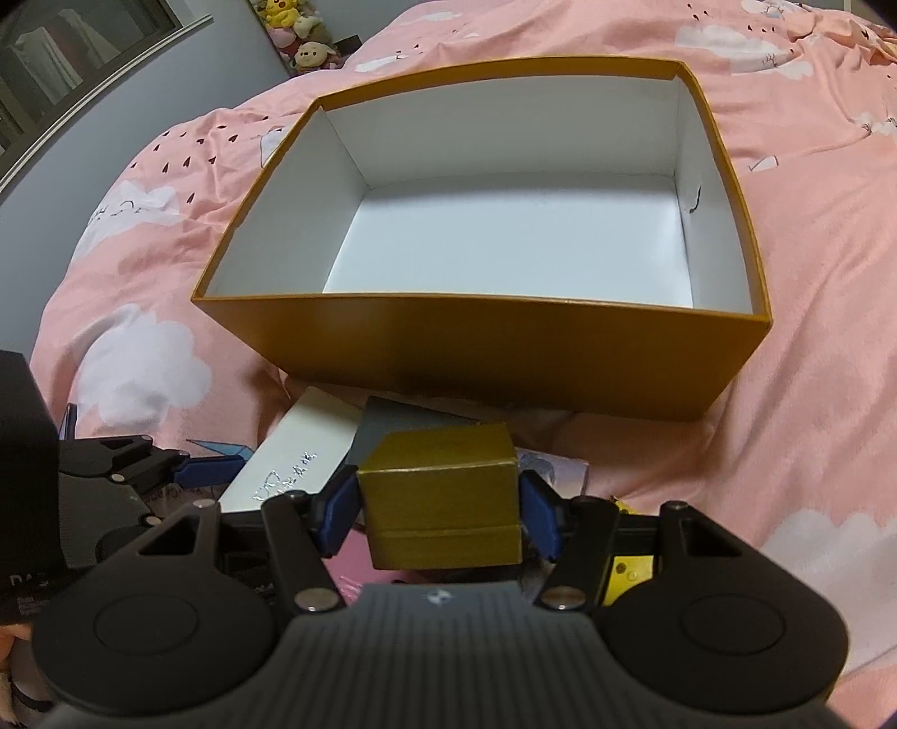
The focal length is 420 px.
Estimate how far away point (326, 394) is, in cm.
28.2
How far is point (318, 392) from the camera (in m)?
0.282
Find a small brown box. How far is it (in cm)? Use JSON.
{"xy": [440, 492], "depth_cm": 12.7}
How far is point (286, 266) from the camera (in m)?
0.299
